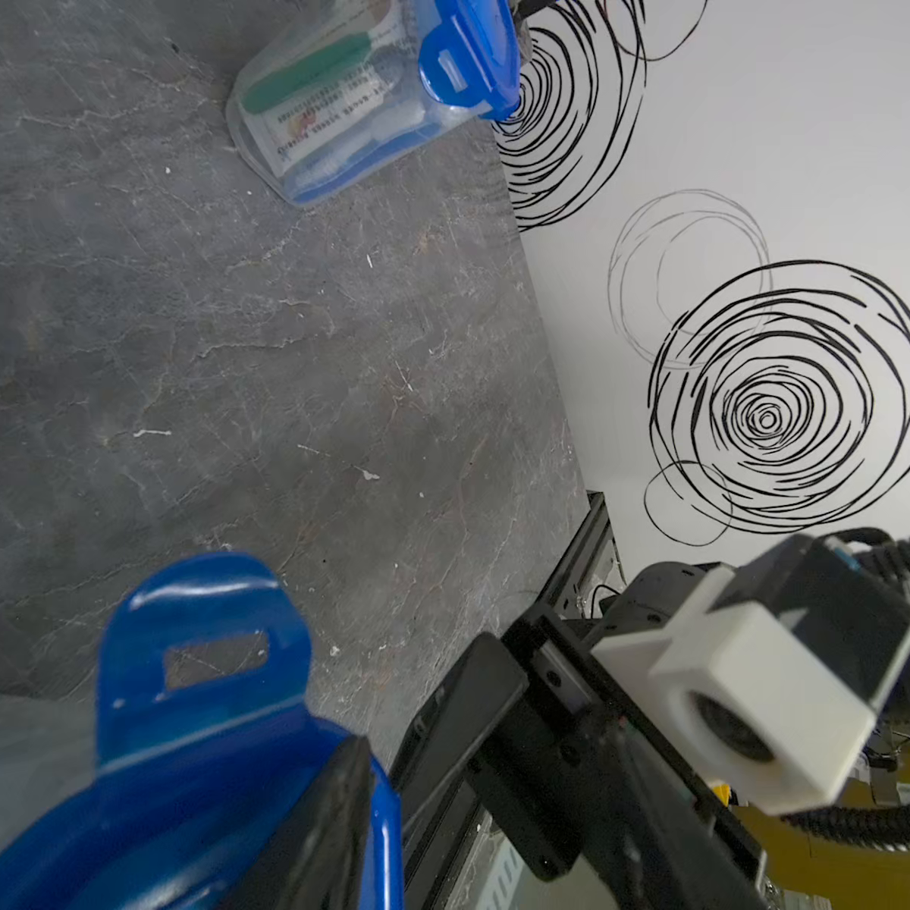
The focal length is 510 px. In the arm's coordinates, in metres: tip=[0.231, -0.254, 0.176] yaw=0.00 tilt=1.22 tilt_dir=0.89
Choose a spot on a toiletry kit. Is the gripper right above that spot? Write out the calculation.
Toiletry kit: at (328, 118)
Where the gripper would land: (60, 707)
Offset right in the picture ~ 0.031 m
Offset up in the picture ~ 0.259 m
Picture right, in the arm's axes = (cos(yaw), sin(yaw)) = (cos(0.00), sin(0.00)) = (1.000, 0.000)
Picture up, in the arm's axes = (-sin(yaw), cos(yaw)) = (0.000, 1.000)
Move = offset right * picture right + offset up * picture up = 0.031 * (1.000, 0.000) + 0.259 * (0.000, 1.000) = (0.031, 0.259) m
New position = tip + move = (0.231, -0.254) + (0.031, 0.259) = (0.262, 0.005) m
Length of the move = sqrt(0.031**2 + 0.259**2) = 0.261 m
Lined up (within 0.02 m)? 0.261 >= 0.02, so no
